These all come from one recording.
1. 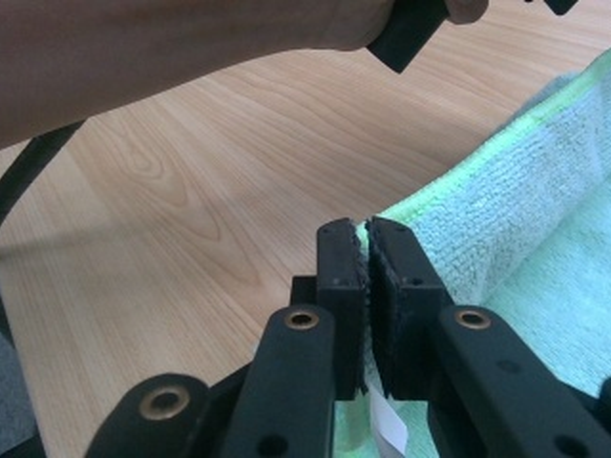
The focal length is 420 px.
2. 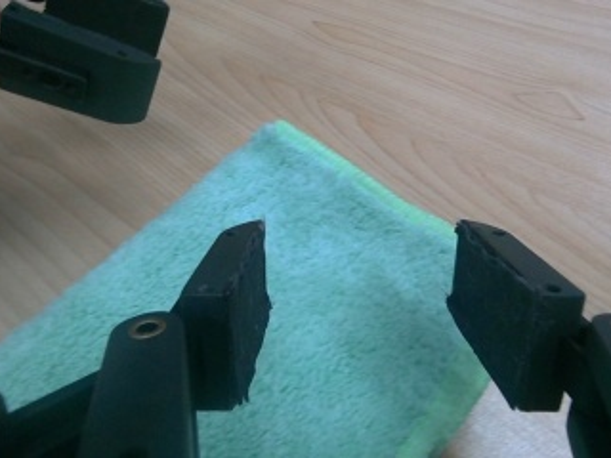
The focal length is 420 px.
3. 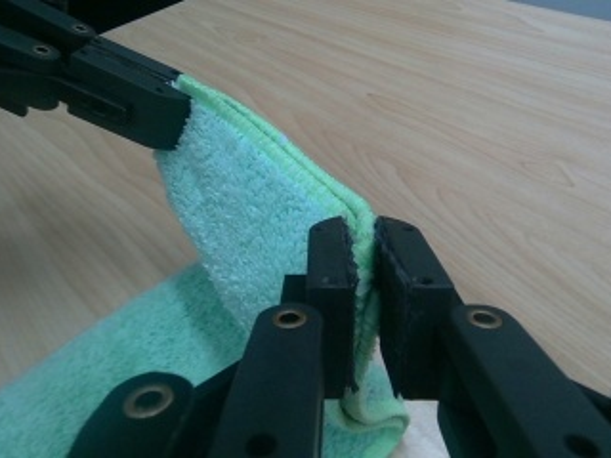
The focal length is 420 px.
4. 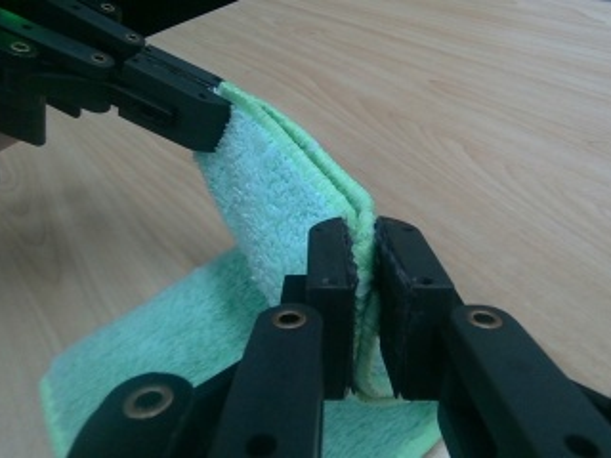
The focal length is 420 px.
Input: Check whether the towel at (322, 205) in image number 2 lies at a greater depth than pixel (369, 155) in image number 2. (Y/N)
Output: N
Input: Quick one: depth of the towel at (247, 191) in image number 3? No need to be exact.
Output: 122mm
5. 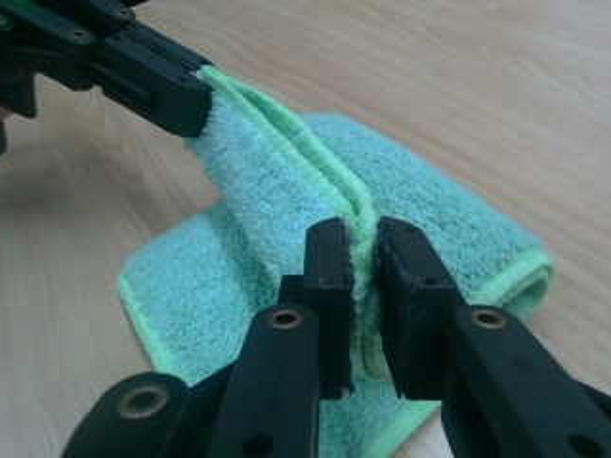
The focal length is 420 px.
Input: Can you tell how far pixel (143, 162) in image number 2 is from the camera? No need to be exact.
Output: 199mm
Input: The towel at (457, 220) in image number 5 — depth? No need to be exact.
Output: 138mm
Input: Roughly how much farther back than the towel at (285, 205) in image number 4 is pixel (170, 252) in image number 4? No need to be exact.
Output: 119mm
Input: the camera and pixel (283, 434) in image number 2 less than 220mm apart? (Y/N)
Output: Y
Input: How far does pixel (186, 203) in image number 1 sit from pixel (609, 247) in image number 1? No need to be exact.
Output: 219mm
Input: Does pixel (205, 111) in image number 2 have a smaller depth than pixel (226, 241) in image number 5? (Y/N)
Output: N
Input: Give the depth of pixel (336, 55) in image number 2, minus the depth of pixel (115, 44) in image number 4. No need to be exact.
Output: 60mm
